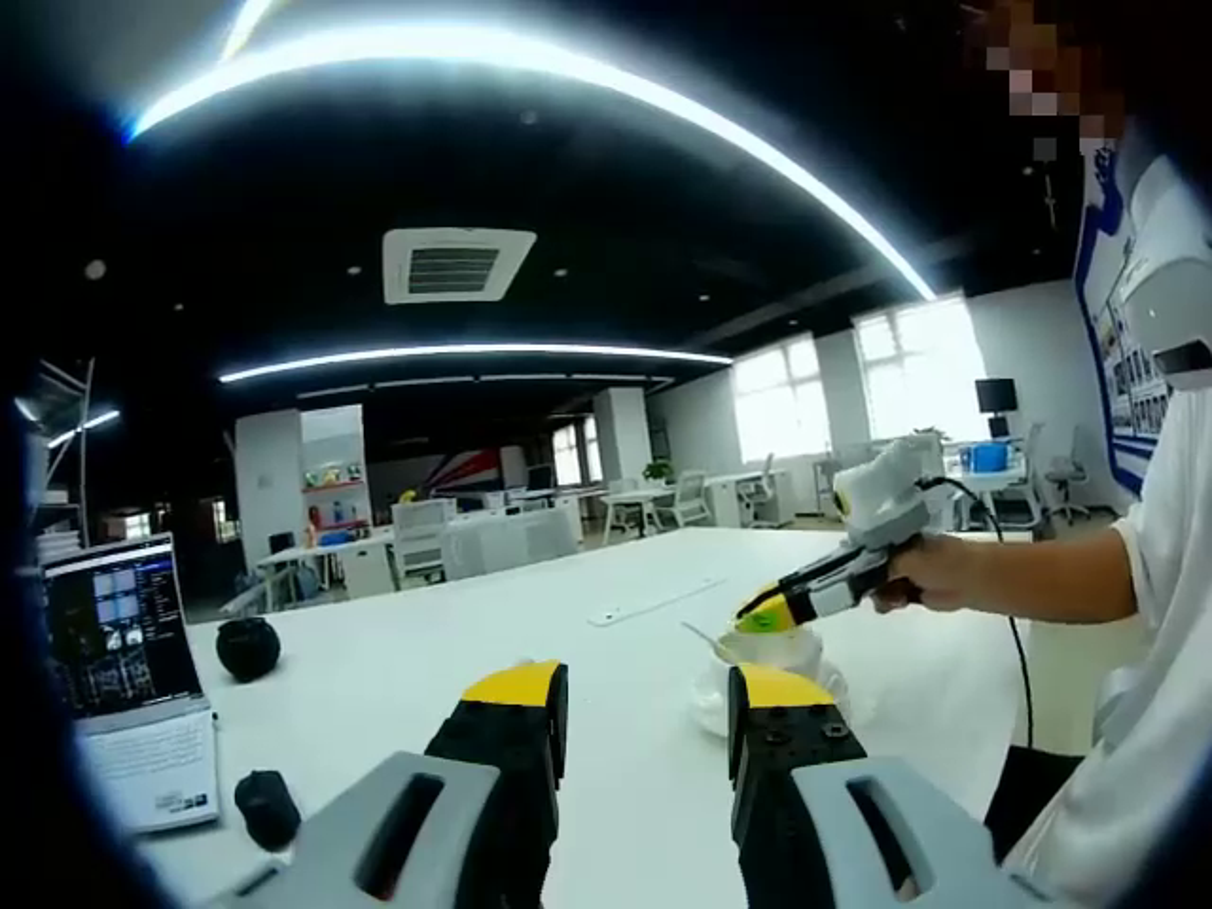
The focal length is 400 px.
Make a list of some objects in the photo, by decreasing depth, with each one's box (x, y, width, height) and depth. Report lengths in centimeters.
green potted plant: [644, 458, 30, 25], 525.0 cm
white office chair: [737, 453, 39, 75], 485.8 cm
white desk: [706, 468, 89, 60], 453.7 cm
white desk: [602, 487, 74, 58], 439.1 cm
white office chair: [655, 472, 57, 56], 427.5 cm
black monitor: [526, 464, 29, 26], 365.4 cm
white office chair: [392, 498, 64, 85], 271.7 cm
white desk: [142, 528, 879, 381], 23.1 cm

